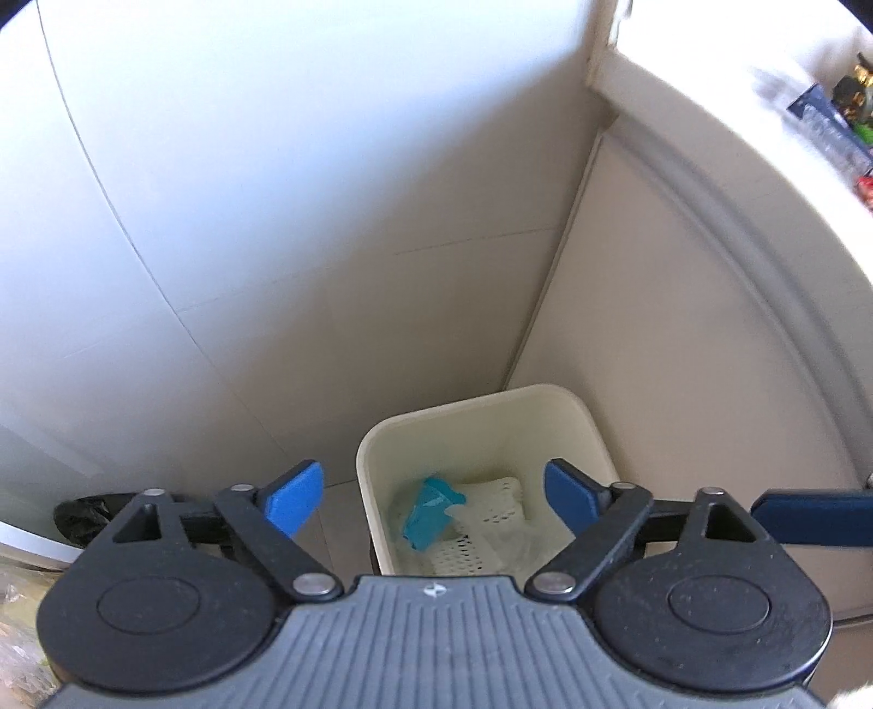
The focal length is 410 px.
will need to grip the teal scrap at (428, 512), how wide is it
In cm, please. about 4.8 centimetres
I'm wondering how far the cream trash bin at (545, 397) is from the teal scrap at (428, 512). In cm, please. about 19.0 centimetres
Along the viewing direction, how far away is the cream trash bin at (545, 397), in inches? about 15.7 inches
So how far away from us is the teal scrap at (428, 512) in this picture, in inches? about 17.7 inches
